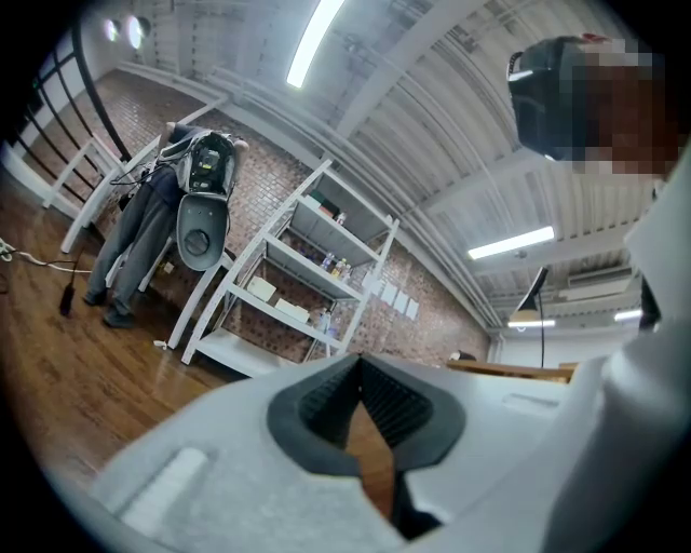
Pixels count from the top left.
1. camera distance: pixel [411, 207] less than pixel [322, 226]?
A) No
B) Yes
A
2. With pixel [330, 301] as zero, what's the depth of pixel [449, 253]?
A) 0.50 meters
B) 0.72 meters
B
3. How much distance lies between pixel [411, 207] and pixel [449, 253], point to point?
A) 0.11 meters
B) 0.23 meters
C) 1.11 meters
D) 0.51 meters
C
4. Which is farther out, pixel [443, 341] or pixel [375, 415]?
A) pixel [443, 341]
B) pixel [375, 415]
A
5. Next, the distance between pixel [375, 415] and pixel [443, 341].
A) 1.89 meters
B) 3.28 meters
B
6. Range to pixel [438, 281]?
A) 8.92 meters
B) 4.99 meters
C) 1.56 meters
D) 2.79 meters
D
